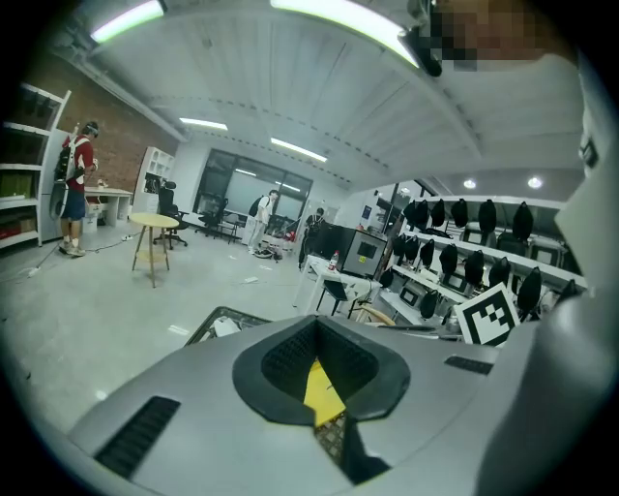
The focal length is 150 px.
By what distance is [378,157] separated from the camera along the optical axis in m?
2.560

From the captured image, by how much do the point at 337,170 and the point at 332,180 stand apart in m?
0.570

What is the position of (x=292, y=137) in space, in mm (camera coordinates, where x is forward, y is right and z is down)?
(2832, -446, -2445)

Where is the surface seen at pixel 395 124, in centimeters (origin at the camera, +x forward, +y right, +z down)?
(154.9, 117.0, -171.8)

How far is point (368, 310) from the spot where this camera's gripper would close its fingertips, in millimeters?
1128

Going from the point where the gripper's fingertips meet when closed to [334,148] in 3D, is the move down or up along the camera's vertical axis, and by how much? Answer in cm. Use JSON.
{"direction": "up", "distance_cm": 193.2}

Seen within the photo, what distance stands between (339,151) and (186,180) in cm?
455.7

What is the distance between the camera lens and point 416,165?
2.205 metres

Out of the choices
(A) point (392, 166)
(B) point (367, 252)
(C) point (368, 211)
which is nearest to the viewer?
(B) point (367, 252)

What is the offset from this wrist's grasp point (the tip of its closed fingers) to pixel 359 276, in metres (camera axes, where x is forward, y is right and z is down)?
(1.419, 0.502, 0.283)

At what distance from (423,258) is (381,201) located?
4567mm

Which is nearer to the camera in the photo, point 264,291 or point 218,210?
point 264,291

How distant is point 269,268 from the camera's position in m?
2.909

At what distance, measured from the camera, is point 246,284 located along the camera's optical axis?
204.7 centimetres

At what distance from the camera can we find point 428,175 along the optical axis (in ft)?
7.514

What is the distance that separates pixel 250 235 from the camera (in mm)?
3823

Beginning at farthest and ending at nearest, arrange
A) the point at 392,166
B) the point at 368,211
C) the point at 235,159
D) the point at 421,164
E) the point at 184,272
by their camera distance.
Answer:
the point at 368,211, the point at 235,159, the point at 392,166, the point at 421,164, the point at 184,272

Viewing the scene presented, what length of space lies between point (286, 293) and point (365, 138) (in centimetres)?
294.2

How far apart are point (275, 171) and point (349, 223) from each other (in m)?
2.977

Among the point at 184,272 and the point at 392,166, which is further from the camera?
the point at 392,166

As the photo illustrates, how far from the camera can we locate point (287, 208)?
4600 millimetres

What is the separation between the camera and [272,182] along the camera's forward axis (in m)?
4.338

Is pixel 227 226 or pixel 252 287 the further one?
pixel 227 226

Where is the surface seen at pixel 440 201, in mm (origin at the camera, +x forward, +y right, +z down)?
(1133, 1261, -440)

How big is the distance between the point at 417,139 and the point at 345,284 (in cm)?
232.8

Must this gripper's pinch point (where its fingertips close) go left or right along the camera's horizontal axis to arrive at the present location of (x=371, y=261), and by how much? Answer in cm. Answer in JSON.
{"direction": "right", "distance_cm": 62.8}

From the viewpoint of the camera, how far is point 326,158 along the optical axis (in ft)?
8.961
